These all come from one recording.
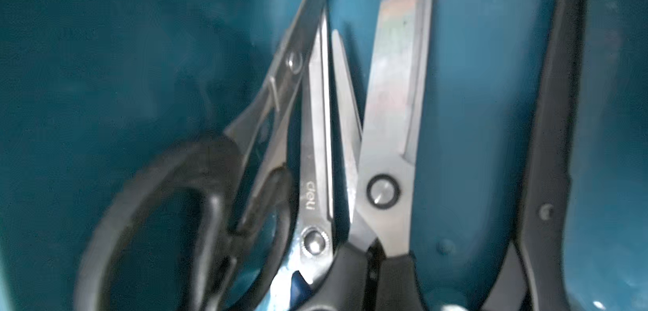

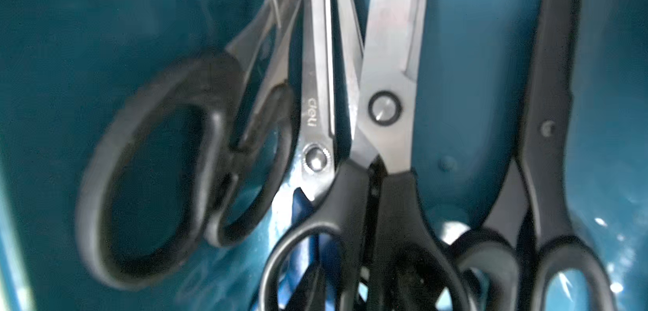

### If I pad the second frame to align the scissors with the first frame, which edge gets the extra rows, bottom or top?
top

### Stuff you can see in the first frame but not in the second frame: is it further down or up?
up

